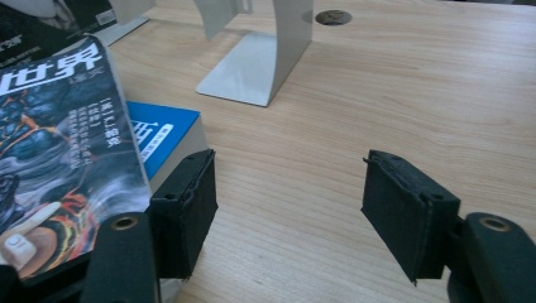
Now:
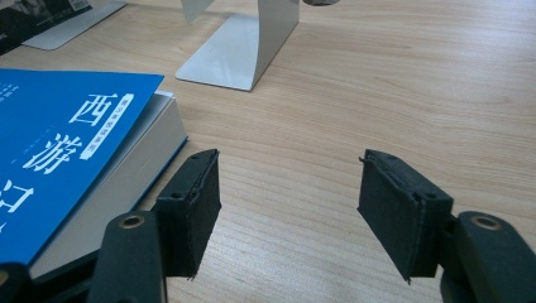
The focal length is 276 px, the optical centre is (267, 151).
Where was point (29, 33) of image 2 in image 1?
[59, 46]
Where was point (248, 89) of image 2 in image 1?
[264, 104]
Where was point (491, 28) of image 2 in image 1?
[494, 51]
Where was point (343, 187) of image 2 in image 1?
[352, 200]
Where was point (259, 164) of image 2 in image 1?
[275, 176]
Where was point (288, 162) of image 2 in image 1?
[302, 174]
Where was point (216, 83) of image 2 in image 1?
[234, 98]
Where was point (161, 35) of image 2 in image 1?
[181, 51]
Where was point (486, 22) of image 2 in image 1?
[490, 45]
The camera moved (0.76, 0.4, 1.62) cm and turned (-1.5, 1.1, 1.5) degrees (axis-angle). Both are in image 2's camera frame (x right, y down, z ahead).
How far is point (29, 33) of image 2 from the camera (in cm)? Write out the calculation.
Match in image 1: (59, 46)
Lens distortion: small
Without the rotation = (59, 46) rotated by (1.5, -1.1, -1.5) degrees = (46, 42)
Parallax in x = 46 − 29 = 17 px
Pixels from centre = 46 − 267 = -221 px
Depth = (focal length × move right − pixels from centre × move ahead) ÷ parallax = (276 × 0.76 − (-221) × 1.62) ÷ 17 = (209.76 − (-358.02)) ÷ 17 = 567.78 ÷ 17 = 33.4 cm
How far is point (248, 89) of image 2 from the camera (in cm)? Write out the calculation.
Match in image 1: (264, 104)
Lens distortion: small
Without the rotation = (264, 104) rotated by (1.5, -1.1, -1.5) degrees = (257, 97)
Parallax in x = 257 − 248 = 9 px, too small to triangulate
Estimated depth ≈ 23.9 cm
